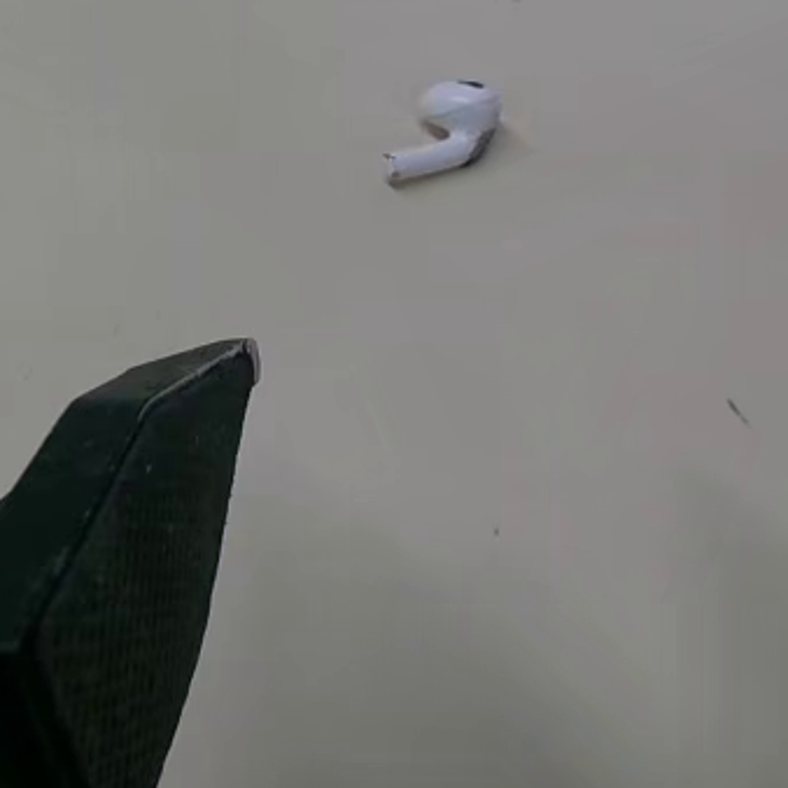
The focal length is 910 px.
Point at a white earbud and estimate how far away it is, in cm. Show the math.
Location: (460, 110)
Edges: (422, 124), (478, 158)
Span in pixels = sqrt((478 - 422)**2 + (158 - 124)**2) = 66 px
True span ~ 1.5 cm
Distance = focal length * true span / span in pixels = 910 * 1.5 / 66 = 20.7 cm
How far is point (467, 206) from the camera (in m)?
0.195
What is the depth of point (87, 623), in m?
0.062
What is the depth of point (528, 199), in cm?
20.0
